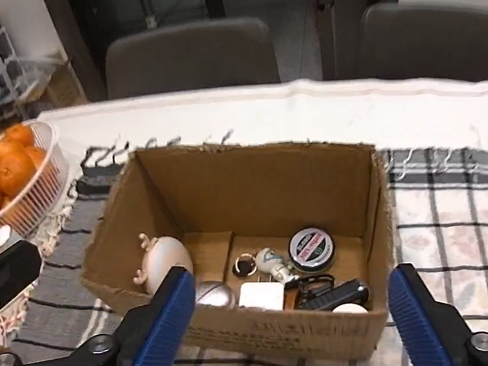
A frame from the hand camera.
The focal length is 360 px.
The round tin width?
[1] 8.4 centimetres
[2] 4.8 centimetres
[2] 4.8 centimetres
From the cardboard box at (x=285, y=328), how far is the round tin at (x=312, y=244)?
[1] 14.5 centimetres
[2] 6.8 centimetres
[1] 14.5 centimetres
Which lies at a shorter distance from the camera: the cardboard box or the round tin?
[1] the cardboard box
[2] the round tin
[1] the cardboard box
